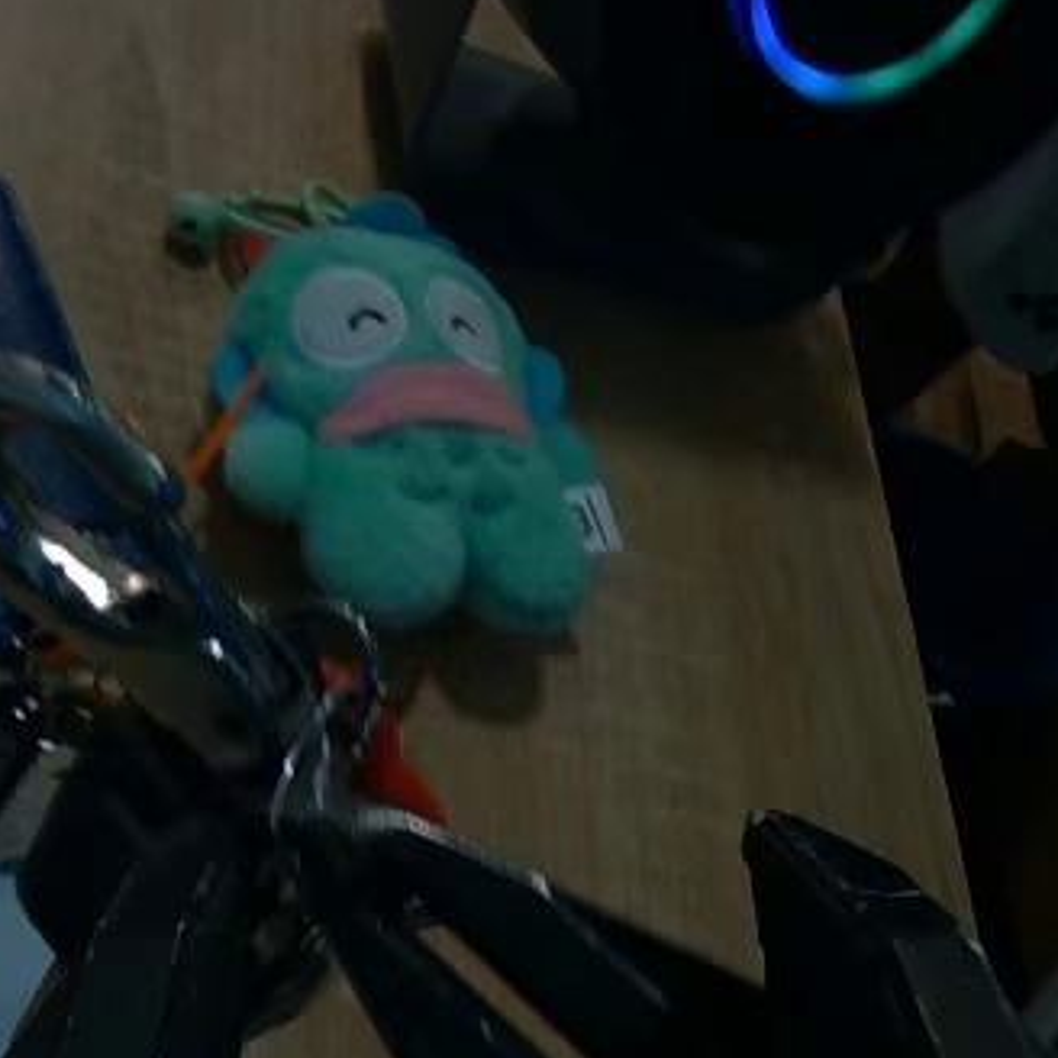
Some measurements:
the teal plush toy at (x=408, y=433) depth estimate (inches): 10
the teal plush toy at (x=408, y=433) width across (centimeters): 10
